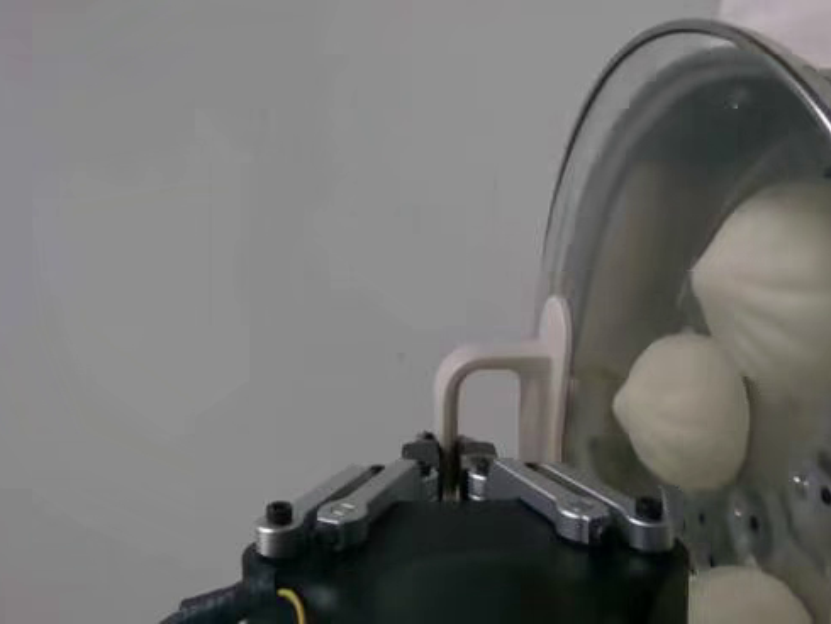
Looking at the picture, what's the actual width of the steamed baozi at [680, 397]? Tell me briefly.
5.8 centimetres wide.

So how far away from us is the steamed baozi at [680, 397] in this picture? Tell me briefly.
It's about 26.2 centimetres away.

